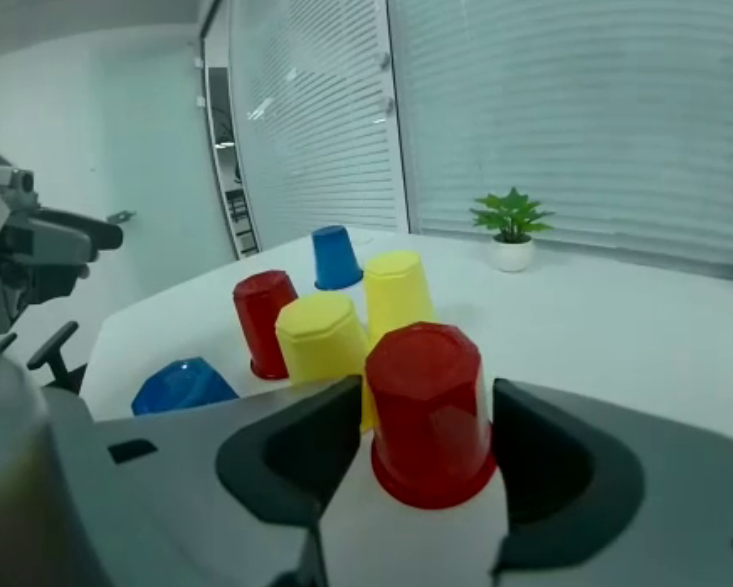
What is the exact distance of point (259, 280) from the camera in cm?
21.4

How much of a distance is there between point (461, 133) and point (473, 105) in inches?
2.09

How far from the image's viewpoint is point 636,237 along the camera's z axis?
0.22 metres

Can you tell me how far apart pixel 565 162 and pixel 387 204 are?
0.38 metres

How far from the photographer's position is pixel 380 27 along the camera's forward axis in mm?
359

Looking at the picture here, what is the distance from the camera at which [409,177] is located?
48.3 centimetres

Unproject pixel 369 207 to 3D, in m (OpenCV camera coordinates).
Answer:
(0.002, -0.209, 0.605)

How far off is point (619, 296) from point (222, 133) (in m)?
2.47

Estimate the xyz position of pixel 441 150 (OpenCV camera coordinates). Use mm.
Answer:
(129, -262, 405)

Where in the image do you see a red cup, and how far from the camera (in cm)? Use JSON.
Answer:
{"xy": [426, 404], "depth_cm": 8.0}

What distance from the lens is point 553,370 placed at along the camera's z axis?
0.493ft

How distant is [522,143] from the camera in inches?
11.64

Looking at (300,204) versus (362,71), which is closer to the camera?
(362,71)

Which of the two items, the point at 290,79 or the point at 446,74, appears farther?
the point at 290,79

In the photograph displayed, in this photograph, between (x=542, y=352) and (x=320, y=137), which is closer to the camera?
(x=542, y=352)

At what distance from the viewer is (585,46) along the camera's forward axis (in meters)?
0.16

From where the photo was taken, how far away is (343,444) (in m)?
0.09

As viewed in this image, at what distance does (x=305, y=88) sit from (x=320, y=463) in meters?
0.85
